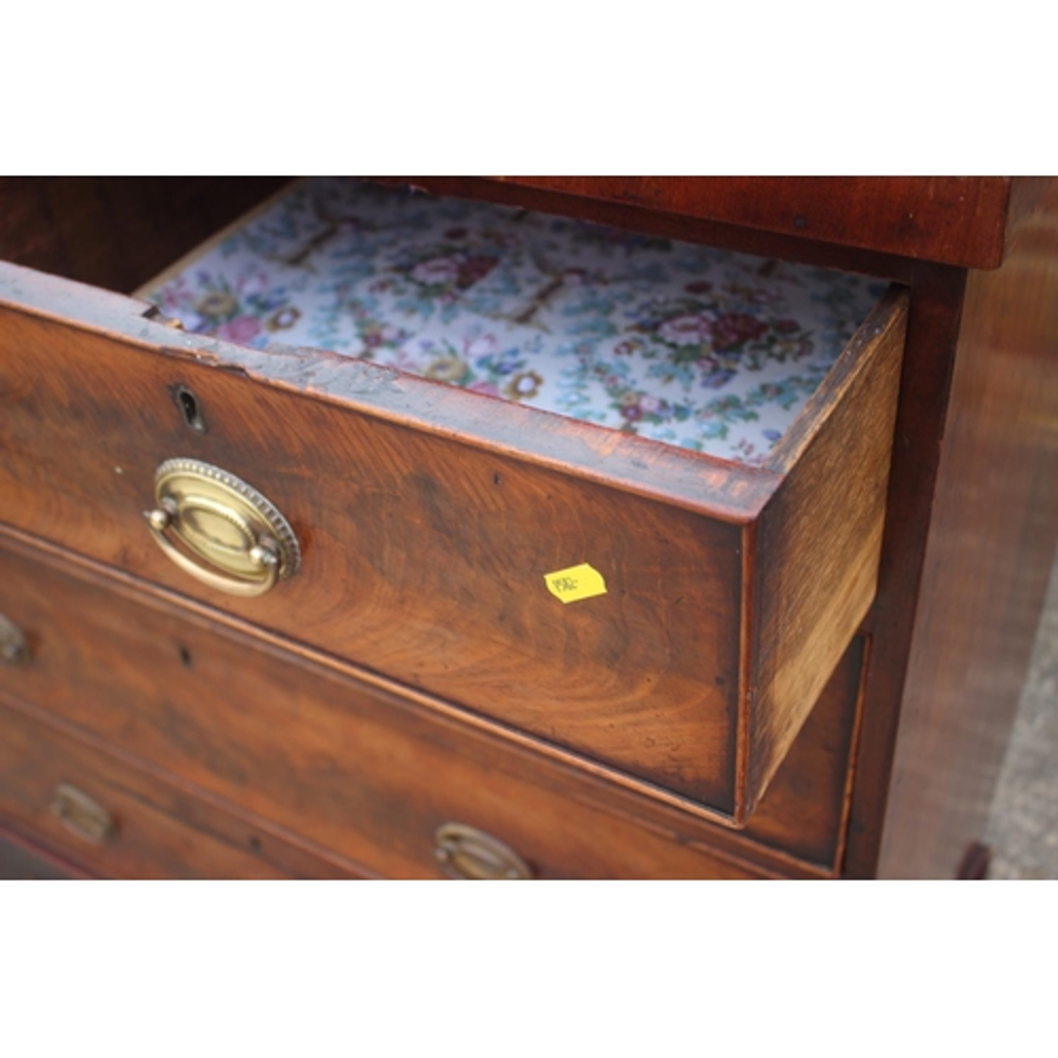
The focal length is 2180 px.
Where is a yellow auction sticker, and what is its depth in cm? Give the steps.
Location: (576, 582)
Edge pixels: (546, 585), (604, 582)
Apparent size = √((604 - 546)² + (585 - 582)²) = 58 px
Real size ≈ 2.8 cm
Depth = focal length × real size / apparent size = 2180 × 2.8 / 58 = 105.2 cm
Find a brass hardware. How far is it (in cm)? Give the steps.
Location: (221, 527)
Edge pixels: (155, 479), (290, 576)
Apparent size = √((290 - 155)² + (576 - 479)²) = 166 px
Real size ≈ 9.1 cm
Depth = focal length × real size / apparent size = 2180 × 9.1 / 166 = 119.5 cm
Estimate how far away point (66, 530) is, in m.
1.30
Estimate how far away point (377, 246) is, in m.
1.55
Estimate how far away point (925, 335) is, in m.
1.13
